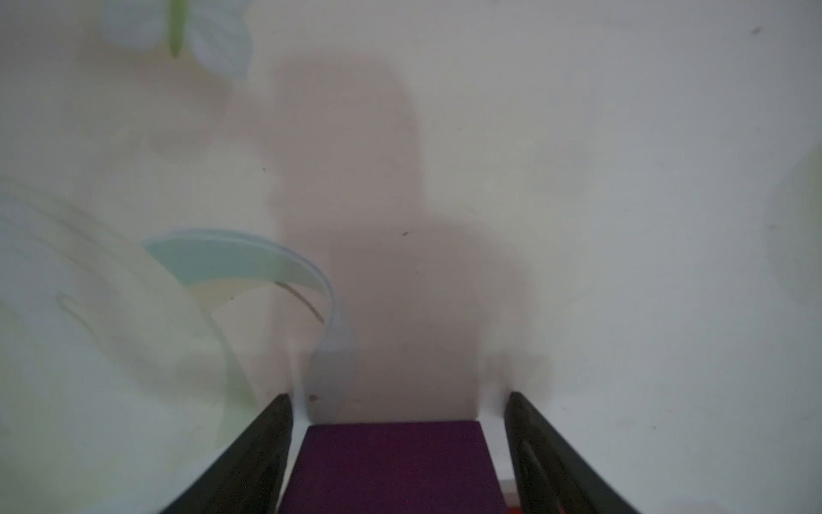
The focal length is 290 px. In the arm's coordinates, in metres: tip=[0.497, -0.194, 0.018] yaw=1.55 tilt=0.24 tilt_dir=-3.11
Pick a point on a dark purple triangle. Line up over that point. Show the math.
Dark purple triangle: at (391, 467)
Going straight down, the gripper lands at: (402, 400)
Gap right in the image ~ -0.003 m
Gap up in the image ~ -0.005 m
Image right, in the arm's axes = (cos(yaw), sin(yaw)) = (cos(1.55), sin(1.55)) = (0.021, 1.000)
Image up, in the arm's axes = (-sin(yaw), cos(yaw)) = (-1.000, 0.021)
Move = gap right * image right + gap up * image up = -0.003 * (0.021, 1.000) + (-0.005) * (-1.000, 0.021) = (0.005, -0.003) m
Target = tip + move = (0.497, -0.194) + (0.005, -0.003) = (0.502, -0.197) m
Length of the move = sqrt(0.005**2 + (-0.003)**2) = 0.006 m
Already lined up (within 0.02 m)? 0.006 < 0.02, so yes
